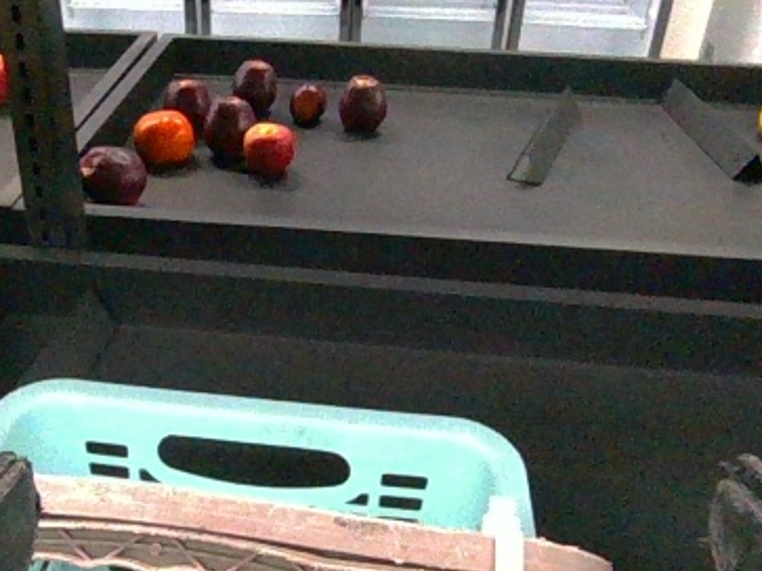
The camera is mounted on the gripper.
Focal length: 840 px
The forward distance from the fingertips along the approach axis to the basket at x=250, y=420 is 293 mm.
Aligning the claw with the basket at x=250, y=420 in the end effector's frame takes 32 mm to the left and 220 mm down.
